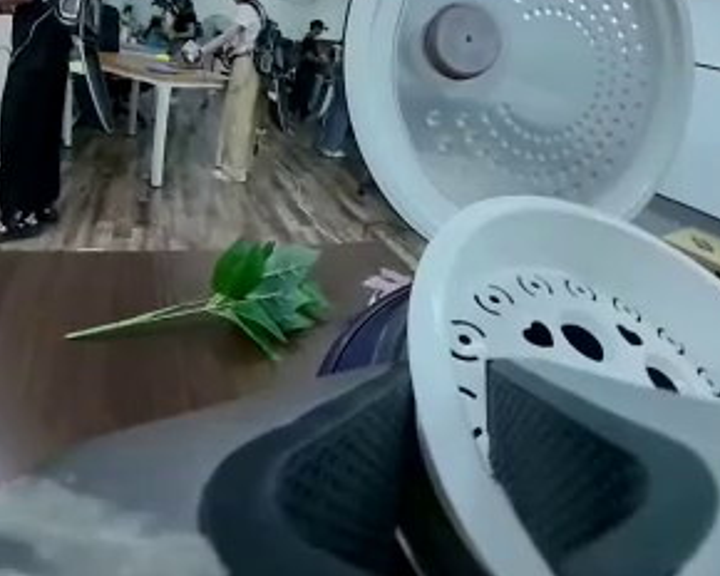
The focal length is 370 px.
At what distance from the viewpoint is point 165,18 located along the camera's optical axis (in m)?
3.82

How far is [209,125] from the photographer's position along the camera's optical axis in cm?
388.2

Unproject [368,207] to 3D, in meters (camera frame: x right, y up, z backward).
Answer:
(0.058, 0.622, -2.941)

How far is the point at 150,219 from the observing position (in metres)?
2.09

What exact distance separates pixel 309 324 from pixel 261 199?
2.34 metres

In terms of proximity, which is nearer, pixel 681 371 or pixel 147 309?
pixel 681 371

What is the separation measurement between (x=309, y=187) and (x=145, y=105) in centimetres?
218.2

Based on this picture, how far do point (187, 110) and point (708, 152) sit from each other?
5210 millimetres

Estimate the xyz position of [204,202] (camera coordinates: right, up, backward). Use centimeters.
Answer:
(-102.7, 51.4, -243.0)

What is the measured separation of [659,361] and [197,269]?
0.56 meters

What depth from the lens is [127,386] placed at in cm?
37.9

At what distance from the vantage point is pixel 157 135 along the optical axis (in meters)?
2.23

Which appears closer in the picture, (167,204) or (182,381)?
(182,381)

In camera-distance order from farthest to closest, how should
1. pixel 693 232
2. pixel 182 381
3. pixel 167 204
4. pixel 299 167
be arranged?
pixel 299 167, pixel 167 204, pixel 693 232, pixel 182 381

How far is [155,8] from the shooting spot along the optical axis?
3.94 meters

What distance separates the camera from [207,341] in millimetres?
456

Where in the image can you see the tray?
[634,324]

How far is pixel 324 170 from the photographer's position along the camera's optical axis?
349.6 centimetres
